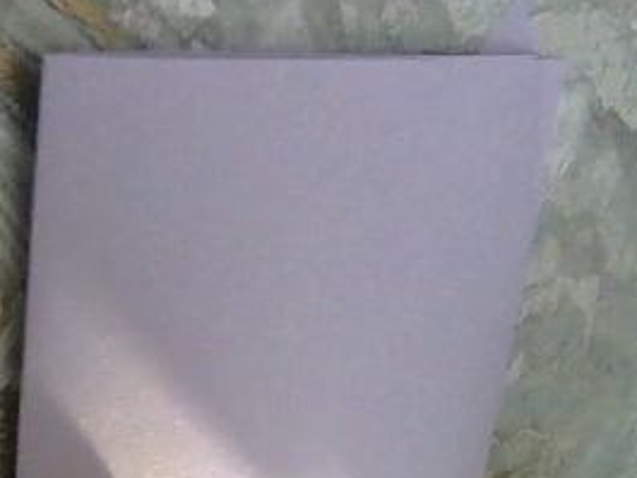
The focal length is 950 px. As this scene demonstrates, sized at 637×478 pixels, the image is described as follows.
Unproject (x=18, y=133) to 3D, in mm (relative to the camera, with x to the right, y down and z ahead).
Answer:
(-21, -8, 65)

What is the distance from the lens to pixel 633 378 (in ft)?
0.72

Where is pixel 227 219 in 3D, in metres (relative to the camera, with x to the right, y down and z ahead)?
(-0.009, -0.002, 0.087)

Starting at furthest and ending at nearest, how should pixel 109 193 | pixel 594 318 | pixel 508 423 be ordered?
pixel 594 318 > pixel 508 423 > pixel 109 193

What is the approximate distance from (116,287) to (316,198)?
1.10 inches

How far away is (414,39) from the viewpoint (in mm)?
107

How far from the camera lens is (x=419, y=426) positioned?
133 mm

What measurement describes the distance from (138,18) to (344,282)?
0.04 meters

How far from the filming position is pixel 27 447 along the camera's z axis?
2.86 inches

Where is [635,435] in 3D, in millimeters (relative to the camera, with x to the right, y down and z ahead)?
(74, 47, 235)

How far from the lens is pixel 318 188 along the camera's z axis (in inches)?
3.85

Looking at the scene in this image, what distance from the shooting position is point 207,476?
94mm

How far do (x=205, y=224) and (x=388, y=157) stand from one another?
0.03 meters

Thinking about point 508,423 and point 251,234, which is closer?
point 251,234

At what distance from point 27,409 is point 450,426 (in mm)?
83

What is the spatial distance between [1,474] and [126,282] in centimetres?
1.9

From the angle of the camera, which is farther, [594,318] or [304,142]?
[594,318]

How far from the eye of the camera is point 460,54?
0.12m

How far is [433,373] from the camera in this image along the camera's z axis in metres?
0.13

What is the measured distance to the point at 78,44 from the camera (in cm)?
6.8

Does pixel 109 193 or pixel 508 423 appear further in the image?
pixel 508 423

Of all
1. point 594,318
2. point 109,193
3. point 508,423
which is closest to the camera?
point 109,193

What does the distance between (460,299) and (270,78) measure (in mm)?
57
